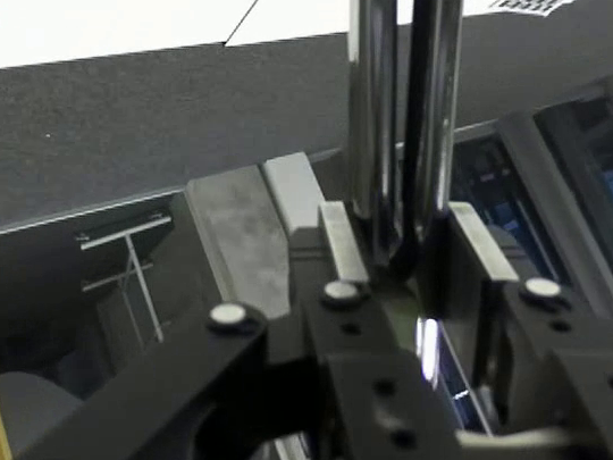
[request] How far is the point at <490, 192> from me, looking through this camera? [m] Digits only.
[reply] 5.61
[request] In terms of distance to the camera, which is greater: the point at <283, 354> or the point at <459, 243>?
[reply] point at <459, 243>
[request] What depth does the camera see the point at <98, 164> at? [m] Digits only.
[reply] 3.51
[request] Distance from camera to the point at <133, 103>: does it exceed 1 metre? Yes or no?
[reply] Yes
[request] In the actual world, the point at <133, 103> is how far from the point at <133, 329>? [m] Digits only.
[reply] 2.17
